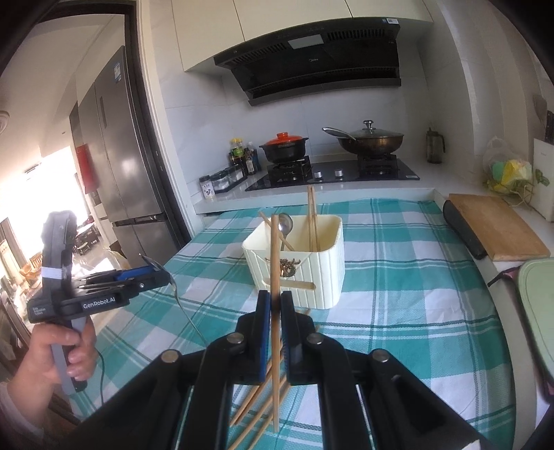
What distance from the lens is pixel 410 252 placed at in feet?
1.370

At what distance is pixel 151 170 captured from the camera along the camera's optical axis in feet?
2.829

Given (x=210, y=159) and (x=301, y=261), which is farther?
(x=210, y=159)

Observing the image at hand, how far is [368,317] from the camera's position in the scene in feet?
1.035

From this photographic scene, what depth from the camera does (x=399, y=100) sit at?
854 millimetres

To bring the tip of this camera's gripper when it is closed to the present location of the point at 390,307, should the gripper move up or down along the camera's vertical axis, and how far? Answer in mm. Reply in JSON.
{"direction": "down", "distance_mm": 81}

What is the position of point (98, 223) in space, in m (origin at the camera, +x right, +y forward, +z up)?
(-2.432, 2.217, 0.231)

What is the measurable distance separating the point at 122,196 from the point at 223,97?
3.005ft

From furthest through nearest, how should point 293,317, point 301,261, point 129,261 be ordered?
point 129,261 → point 301,261 → point 293,317

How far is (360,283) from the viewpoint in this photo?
1.270 ft

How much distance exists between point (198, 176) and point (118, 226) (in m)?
0.890

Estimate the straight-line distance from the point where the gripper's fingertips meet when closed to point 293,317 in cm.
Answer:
4.1

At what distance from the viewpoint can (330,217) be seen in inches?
15.60

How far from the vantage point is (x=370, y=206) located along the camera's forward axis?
66.4 centimetres

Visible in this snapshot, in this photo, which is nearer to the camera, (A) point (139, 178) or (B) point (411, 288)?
(B) point (411, 288)

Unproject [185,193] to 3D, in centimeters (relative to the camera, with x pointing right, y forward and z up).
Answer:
(-41.7, 92.7, 21.7)

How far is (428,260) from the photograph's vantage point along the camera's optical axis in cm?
37.7

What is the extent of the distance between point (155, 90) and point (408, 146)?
1.350m

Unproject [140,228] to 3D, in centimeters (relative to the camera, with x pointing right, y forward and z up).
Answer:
(-85.9, 118.4, 6.9)

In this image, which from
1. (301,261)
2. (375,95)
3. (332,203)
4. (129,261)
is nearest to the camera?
(301,261)

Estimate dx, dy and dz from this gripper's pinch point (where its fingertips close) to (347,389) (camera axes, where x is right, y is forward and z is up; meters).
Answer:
(0.020, -0.082, -0.006)

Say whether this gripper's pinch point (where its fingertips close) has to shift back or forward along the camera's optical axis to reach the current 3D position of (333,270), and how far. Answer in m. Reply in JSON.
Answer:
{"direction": "forward", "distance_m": 0.192}

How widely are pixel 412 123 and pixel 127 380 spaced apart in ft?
5.082

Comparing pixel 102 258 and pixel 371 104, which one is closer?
pixel 371 104

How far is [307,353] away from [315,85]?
123.0 centimetres

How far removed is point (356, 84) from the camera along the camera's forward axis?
83.8 centimetres

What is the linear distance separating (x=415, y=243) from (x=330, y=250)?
0.981 ft
